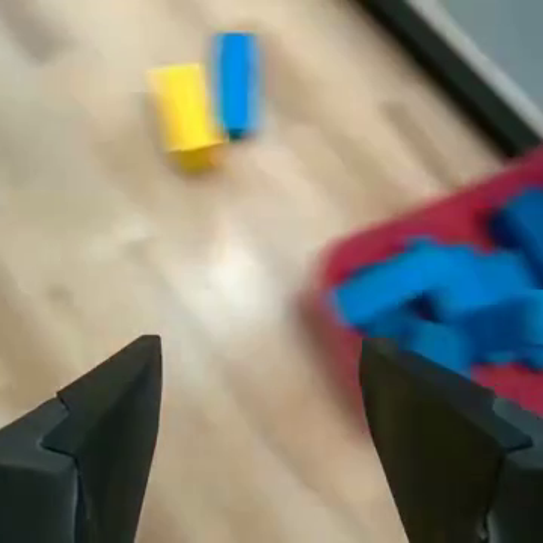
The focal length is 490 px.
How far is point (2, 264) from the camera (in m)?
0.315
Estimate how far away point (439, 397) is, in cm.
7.4
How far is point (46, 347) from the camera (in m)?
0.303
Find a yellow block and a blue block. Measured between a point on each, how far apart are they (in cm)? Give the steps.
Yellow block: pixel (190, 128), depth ~ 30.9 cm
Blue block: pixel (237, 73), depth ~ 33.5 cm
Offset in the image plane ~ 5.6 cm
Depth offset = 33.5 - 30.9 = 2.6 cm
Distance = sqrt(offset in the image plane**2 + depth offset**2) = sqrt(5.6**2 + 2.6**2) = 6.2 cm
